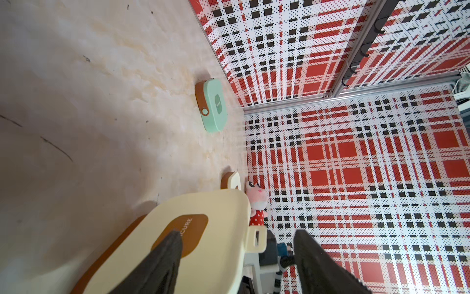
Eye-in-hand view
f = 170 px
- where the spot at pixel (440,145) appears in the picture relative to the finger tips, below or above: above
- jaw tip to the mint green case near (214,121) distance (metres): 0.280
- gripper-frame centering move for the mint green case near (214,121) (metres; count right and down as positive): -0.048, 0.030
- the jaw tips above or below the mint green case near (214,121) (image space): below
